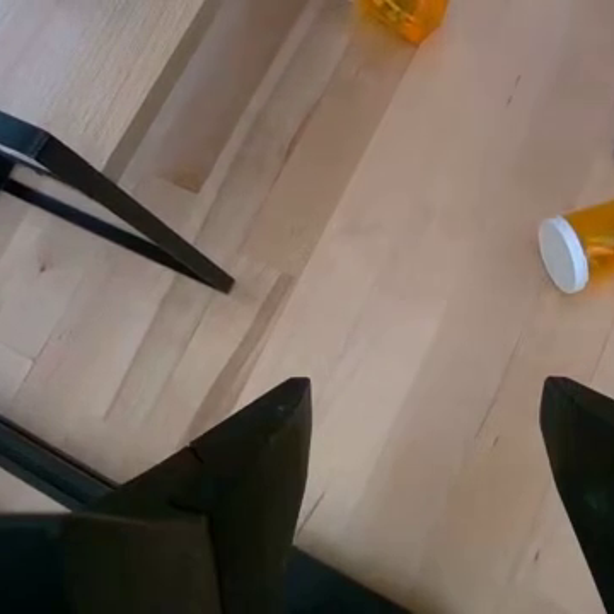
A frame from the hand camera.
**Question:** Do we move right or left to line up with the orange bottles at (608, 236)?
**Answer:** Right!

